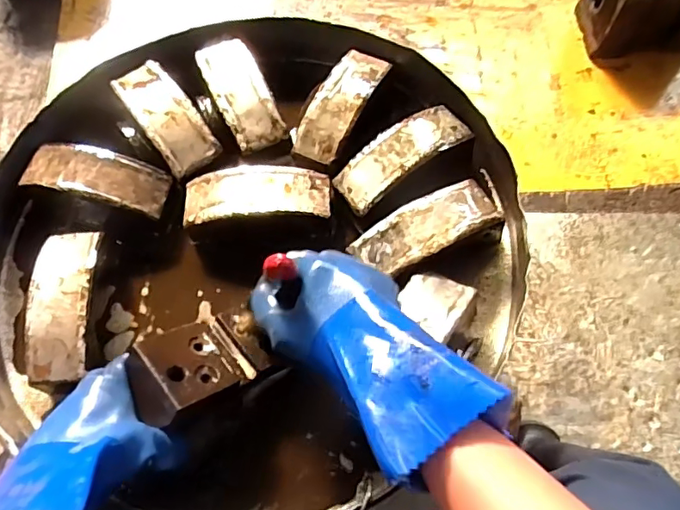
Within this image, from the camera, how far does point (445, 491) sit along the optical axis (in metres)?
0.32

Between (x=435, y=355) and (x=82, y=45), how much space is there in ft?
4.10

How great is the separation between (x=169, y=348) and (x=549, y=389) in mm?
605

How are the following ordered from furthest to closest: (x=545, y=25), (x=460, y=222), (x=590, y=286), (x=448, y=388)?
(x=545, y=25), (x=590, y=286), (x=460, y=222), (x=448, y=388)

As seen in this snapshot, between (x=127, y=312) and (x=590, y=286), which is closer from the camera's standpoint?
(x=127, y=312)

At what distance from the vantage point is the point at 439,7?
1.24m

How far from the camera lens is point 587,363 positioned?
33.03 inches

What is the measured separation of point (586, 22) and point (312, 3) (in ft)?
2.01

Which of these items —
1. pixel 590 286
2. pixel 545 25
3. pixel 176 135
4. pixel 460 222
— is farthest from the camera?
pixel 545 25

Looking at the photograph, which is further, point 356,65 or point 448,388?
point 356,65

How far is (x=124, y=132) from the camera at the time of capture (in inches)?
24.91

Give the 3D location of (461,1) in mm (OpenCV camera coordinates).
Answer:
(284, -591, 1247)

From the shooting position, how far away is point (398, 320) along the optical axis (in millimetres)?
358

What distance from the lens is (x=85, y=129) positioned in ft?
2.07

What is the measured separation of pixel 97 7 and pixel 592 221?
1219mm

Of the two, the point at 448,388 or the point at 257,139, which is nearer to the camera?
the point at 448,388

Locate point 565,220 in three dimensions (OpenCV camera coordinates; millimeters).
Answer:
(394, -61, 933)

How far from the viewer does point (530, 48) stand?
1.18 meters

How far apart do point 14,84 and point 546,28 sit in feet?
3.95

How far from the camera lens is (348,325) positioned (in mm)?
366

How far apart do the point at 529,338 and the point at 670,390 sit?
21.9 centimetres

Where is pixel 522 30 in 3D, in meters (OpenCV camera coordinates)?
(0.409, -0.504, 1.202)

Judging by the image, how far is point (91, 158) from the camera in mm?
591
